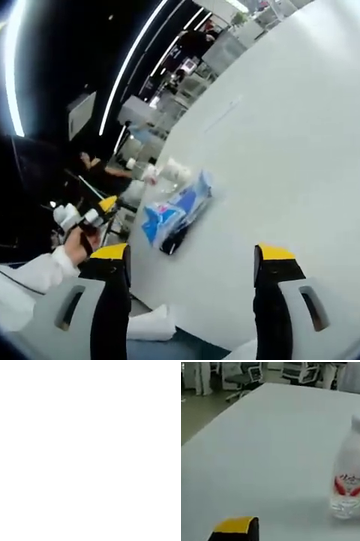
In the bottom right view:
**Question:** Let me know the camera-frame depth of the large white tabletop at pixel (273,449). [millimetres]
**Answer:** 459 millimetres

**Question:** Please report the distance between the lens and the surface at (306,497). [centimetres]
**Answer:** 32.4 centimetres

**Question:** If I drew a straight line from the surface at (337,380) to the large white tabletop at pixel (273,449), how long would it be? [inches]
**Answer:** 100.2 inches

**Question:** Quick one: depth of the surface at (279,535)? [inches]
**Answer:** 10.4 inches

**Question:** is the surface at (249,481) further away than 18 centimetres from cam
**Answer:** yes

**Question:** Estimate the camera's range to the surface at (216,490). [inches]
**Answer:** 13.9 inches

